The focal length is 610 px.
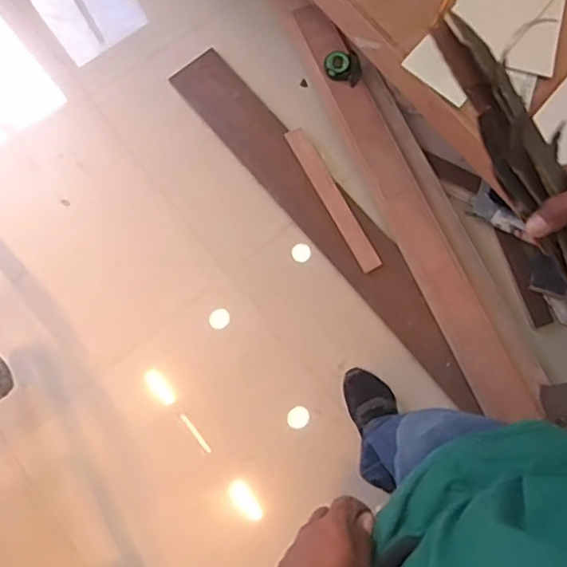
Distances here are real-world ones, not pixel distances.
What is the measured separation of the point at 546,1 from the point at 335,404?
1.032 meters

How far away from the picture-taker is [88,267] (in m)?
1.506

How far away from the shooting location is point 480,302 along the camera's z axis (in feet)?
4.578

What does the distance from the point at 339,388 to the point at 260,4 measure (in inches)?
40.58

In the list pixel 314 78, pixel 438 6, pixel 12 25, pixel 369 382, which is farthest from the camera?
pixel 12 25

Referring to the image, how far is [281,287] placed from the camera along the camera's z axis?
4.792 feet

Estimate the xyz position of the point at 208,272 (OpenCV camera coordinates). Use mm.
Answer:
(-176, -34, 1486)

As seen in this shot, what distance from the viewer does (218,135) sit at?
1.542 metres

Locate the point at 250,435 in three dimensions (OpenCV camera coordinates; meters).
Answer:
(-0.069, 0.334, 1.450)

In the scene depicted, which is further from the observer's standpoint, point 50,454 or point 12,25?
point 12,25

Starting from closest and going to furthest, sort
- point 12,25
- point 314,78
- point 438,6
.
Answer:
point 438,6
point 314,78
point 12,25

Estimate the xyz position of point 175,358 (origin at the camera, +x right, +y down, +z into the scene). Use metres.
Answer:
(-0.247, 0.166, 1.487)

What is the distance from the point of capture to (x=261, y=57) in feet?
5.281

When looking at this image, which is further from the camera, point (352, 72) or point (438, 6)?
point (352, 72)

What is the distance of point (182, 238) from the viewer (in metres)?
1.492

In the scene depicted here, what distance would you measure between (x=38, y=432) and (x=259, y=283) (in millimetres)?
574

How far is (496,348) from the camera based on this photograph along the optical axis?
1.365m

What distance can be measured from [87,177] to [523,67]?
1.074 meters

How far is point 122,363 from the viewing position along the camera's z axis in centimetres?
148.8

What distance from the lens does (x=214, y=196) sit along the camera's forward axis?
1497 mm

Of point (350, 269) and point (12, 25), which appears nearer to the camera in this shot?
point (350, 269)

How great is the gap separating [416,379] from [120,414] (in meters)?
0.675

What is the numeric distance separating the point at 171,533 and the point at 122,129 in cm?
97.5
